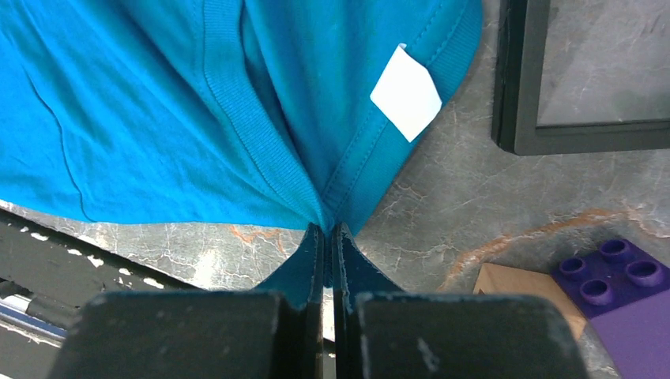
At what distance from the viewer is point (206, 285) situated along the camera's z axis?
0.176 m

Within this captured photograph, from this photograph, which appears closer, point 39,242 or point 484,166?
point 484,166

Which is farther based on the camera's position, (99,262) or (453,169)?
(99,262)

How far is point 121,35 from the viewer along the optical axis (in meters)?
0.135

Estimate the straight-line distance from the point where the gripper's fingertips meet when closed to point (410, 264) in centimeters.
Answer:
4.1

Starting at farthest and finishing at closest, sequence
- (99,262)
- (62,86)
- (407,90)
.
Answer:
(99,262)
(62,86)
(407,90)

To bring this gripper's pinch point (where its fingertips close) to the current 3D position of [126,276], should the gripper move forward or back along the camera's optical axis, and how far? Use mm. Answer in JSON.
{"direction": "forward", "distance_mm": 32}

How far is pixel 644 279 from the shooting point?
0.115 metres

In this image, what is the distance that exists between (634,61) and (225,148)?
0.509ft

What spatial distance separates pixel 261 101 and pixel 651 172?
0.503ft

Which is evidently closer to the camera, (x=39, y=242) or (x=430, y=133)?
(x=430, y=133)

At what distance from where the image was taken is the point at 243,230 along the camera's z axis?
0.532ft

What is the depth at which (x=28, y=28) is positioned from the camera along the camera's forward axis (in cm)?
14.4

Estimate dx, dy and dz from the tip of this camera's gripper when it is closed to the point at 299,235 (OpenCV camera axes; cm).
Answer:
(-1.4, 0.4, 1.0)

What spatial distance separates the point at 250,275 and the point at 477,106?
0.128 meters

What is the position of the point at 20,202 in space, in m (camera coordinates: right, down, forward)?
(-0.157, 0.006, 0.170)

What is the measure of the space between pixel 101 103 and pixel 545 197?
0.631ft

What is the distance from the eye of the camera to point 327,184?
0.142m

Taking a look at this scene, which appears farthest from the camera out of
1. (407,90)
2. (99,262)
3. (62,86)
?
(99,262)

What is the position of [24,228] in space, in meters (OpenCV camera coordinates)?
(-0.165, 0.020, 0.181)

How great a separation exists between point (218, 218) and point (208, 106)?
0.165ft

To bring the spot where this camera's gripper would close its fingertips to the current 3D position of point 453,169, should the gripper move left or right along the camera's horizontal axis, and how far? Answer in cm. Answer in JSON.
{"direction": "right", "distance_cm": 5.1}

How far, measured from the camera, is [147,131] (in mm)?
150

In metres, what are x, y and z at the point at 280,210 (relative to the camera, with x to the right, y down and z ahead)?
(-0.024, 0.009, 0.151)

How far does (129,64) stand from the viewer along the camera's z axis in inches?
5.43

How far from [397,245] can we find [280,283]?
0.082 metres

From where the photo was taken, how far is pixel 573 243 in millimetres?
142
